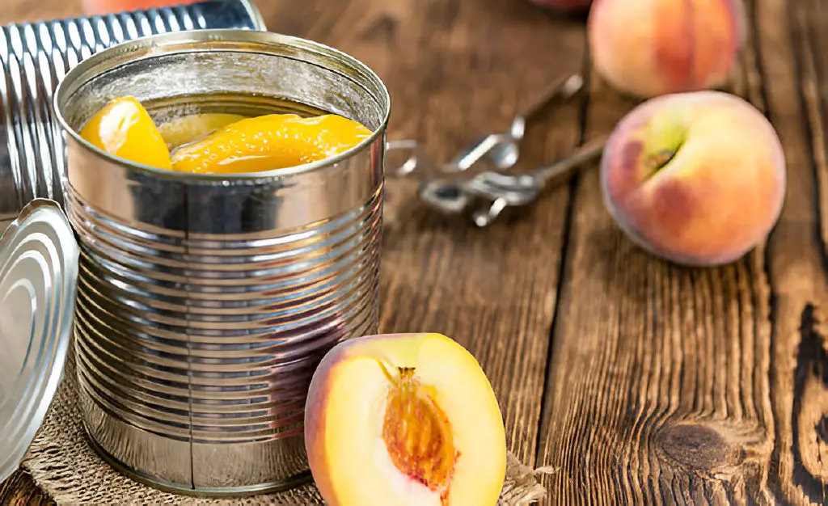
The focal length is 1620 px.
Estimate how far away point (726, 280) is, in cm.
64.6
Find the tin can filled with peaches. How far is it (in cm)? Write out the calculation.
Pixel: (217, 245)
Endpoints: (191, 491), (240, 30)
Apparent size = sqrt((240 - 191)^2 + (491 - 30)^2) = 464 px
True size ≈ 14.0 cm
Depth = focal length * true size / apparent size = 1620 * 14.0 / 464 = 48.9 cm
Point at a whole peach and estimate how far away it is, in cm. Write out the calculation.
Pixel: (694, 177)
Endpoints: (601, 162), (784, 191)
Apparent size = sqrt((784 - 601)^2 + (191 - 162)^2) = 185 px
True size ≈ 7.2 cm
Depth = focal length * true size / apparent size = 1620 * 7.2 / 185 = 63.0 cm
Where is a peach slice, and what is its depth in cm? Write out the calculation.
Pixel: (128, 133)
Endpoints: (95, 115), (171, 162)
Apparent size = sqrt((171 - 95)^2 + (162 - 115)^2) = 89 px
True size ≈ 2.7 cm
Depth = focal length * true size / apparent size = 1620 * 2.7 / 89 = 49.1 cm
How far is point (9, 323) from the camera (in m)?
0.495
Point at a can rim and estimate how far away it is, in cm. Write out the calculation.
Pixel: (216, 37)
Endpoints: (62, 79), (390, 104)
Apparent size = sqrt((390 - 62)^2 + (104 - 79)^2) = 329 px
True size ≈ 10.3 cm
Depth = focal length * true size / apparent size = 1620 * 10.3 / 329 = 50.7 cm
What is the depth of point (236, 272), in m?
0.469
